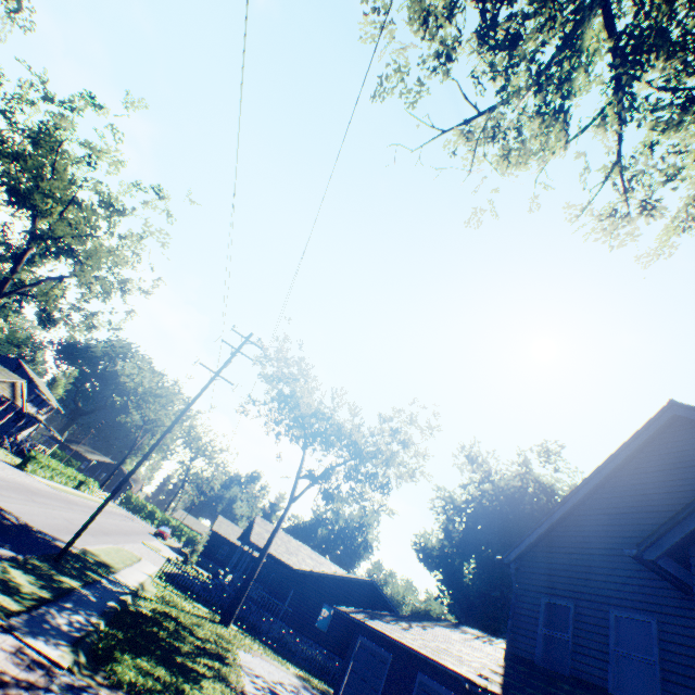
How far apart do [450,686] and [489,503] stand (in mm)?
32346

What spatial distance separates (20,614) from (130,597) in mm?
7617

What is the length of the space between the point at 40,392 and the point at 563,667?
73.1 m

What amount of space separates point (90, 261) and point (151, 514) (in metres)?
70.8

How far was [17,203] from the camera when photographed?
2552cm

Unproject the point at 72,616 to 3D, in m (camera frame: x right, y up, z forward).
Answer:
(-7.15, -6.99, 9.03)

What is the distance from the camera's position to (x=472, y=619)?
112ft

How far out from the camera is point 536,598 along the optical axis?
33.2 ft

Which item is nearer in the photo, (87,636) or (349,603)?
(87,636)

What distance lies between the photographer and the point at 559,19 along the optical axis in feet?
24.8

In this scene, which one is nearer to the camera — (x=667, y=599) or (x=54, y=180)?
(x=667, y=599)

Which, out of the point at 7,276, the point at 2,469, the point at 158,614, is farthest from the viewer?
the point at 2,469

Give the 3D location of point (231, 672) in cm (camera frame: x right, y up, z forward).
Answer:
(-423, -1190, 1272)

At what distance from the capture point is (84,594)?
435 inches

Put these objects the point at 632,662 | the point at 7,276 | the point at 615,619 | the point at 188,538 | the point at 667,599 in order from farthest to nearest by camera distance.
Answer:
1. the point at 188,538
2. the point at 7,276
3. the point at 632,662
4. the point at 615,619
5. the point at 667,599

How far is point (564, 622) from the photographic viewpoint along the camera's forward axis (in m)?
10.8

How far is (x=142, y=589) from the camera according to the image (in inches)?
653

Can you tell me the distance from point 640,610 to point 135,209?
3042 cm

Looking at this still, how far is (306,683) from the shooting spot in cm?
1820

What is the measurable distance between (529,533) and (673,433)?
16.5 feet

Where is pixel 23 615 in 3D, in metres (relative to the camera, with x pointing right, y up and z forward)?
(-7.13, -5.89, 7.64)

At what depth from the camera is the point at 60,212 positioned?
27.3 m

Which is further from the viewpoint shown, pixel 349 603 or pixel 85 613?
pixel 349 603
